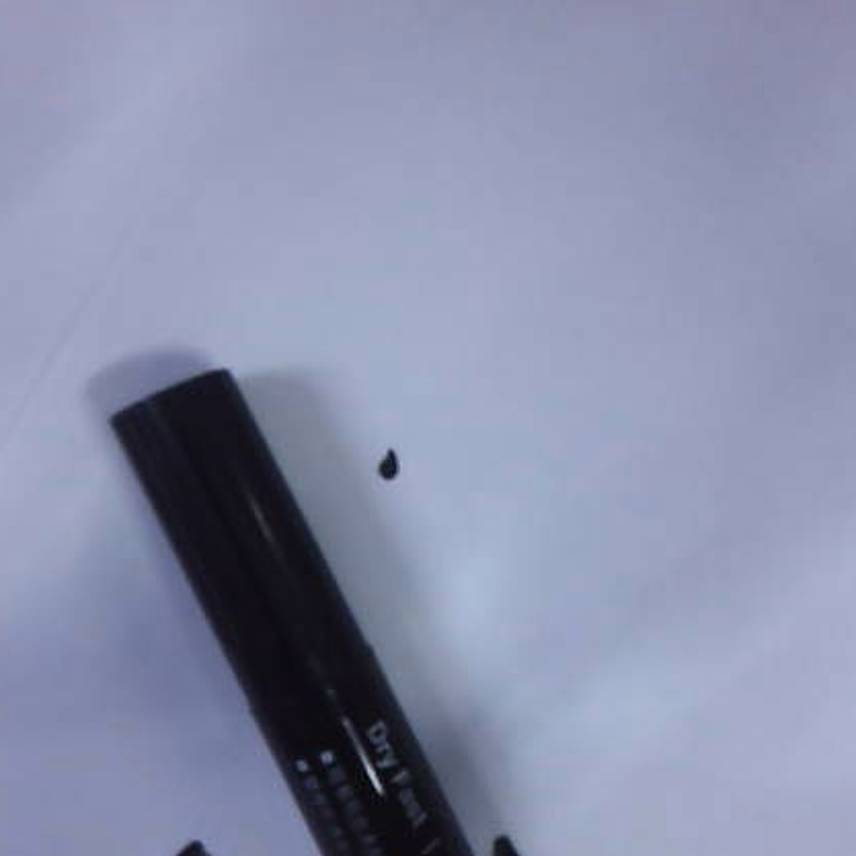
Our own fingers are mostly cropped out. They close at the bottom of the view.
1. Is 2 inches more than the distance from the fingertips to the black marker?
yes
